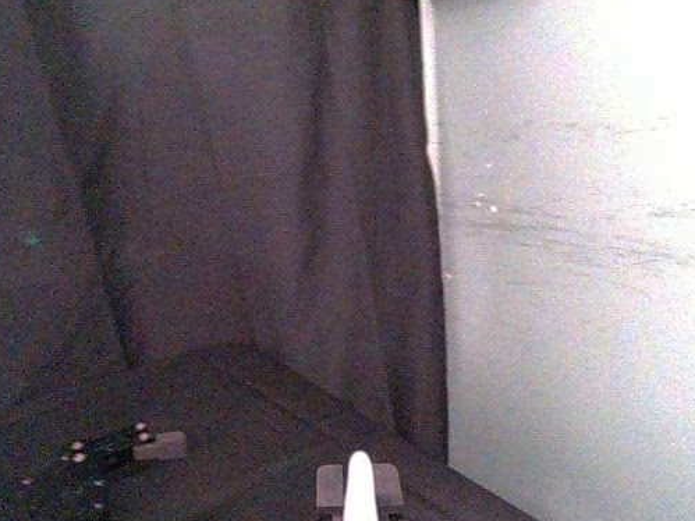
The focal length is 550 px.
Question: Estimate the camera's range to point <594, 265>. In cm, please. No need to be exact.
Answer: 69 cm.

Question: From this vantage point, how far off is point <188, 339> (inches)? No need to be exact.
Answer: 32 in.

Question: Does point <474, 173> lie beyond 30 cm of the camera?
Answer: Yes.

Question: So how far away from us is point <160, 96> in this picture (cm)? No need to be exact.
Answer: 72 cm.

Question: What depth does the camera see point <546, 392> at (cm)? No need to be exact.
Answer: 78 cm.

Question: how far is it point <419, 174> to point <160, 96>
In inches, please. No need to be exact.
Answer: 15 in.

